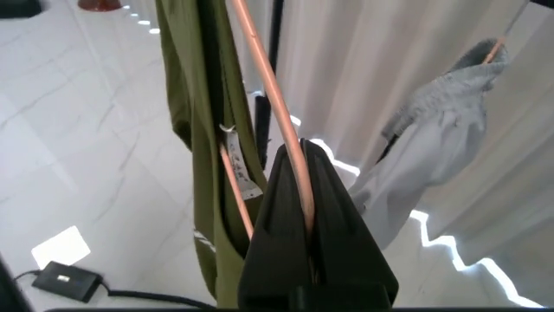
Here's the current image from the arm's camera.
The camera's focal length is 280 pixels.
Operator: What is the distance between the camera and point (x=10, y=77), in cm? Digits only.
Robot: 168.2
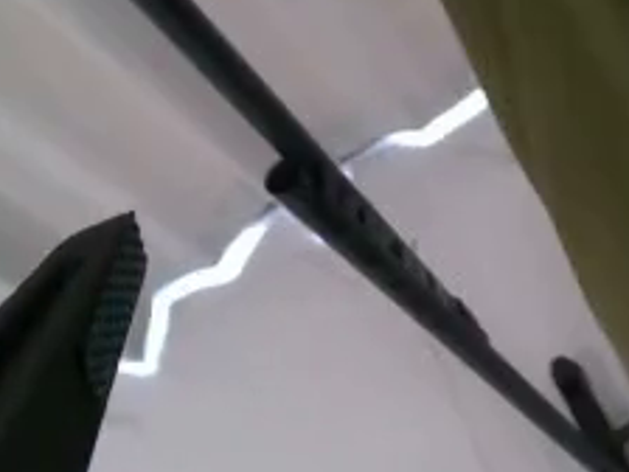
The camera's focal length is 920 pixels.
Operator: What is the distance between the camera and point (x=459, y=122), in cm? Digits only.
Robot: 138.2
